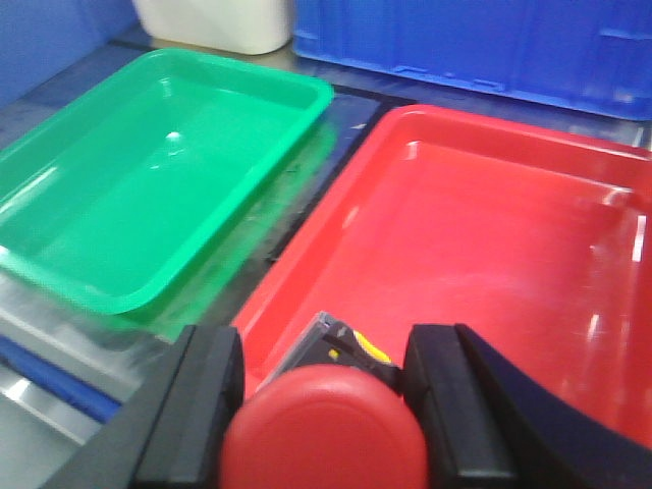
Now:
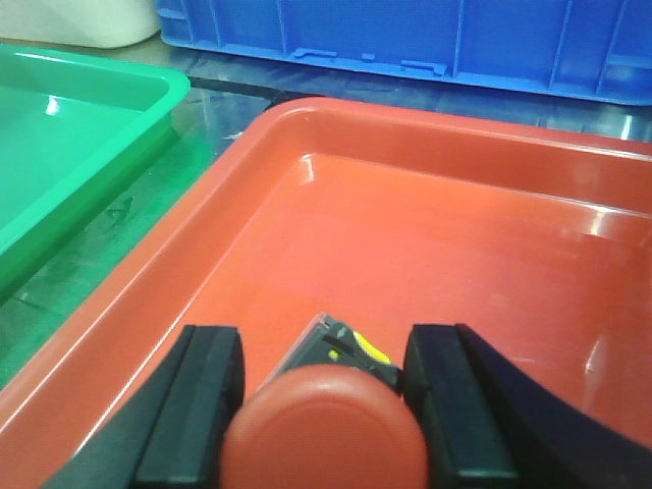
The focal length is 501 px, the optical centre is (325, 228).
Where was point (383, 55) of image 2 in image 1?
[460, 74]
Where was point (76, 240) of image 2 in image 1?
[272, 189]
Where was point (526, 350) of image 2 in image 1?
[550, 258]
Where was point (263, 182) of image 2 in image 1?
[387, 159]
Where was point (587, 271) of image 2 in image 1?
[588, 220]
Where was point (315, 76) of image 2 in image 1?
[409, 86]
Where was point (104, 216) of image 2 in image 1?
[285, 174]
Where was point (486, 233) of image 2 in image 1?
[529, 196]
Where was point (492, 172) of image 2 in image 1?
[534, 159]
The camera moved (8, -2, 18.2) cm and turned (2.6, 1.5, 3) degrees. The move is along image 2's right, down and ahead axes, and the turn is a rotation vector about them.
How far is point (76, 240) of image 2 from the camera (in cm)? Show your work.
Match in image 1: (272, 189)
Lens distortion: small
Without the rotation = (272, 189) rotated by (-2.6, -1.5, -3) degrees = (257, 215)
Parallax in x = 257 - 76 = 181 px
Pixels from centre = 257 - 325 = -68 px
Depth = (focal length * move right - pixels from centre * move ahead) / parallax = (501 * 8 - (-68) * 18.2) / 181 = (4008 - (-1237.6)) / 181 = 5245.6 / 181 = 29.0 cm
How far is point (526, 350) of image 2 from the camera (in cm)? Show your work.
Match in image 1: (550, 258)
Lens distortion: small
Without the rotation = (550, 258) rotated by (-2.6, -1.5, -3) degrees = (537, 269)
Parallax in y = 269 - 350 = -81 px
Pixels from centre = 269 - 228 = 41 px
Depth = (focal length * move down - pixels from centre * move ahead) / parallax = (501 * (-2) - 41 * 18.2) / (-81) = (-1002 - 746.2) / (-81) = -1748.2 / (-81) = 21.6 cm
